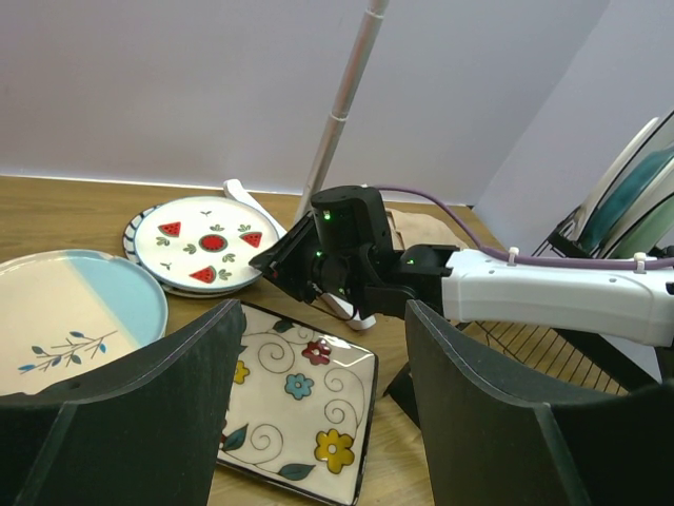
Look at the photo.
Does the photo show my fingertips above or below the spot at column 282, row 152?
below
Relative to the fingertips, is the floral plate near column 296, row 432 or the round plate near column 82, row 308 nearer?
floral plate
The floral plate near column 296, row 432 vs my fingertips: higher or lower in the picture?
lower
